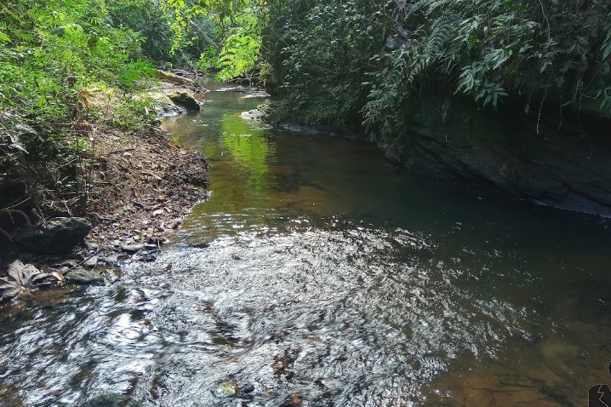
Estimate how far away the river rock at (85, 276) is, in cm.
422.3
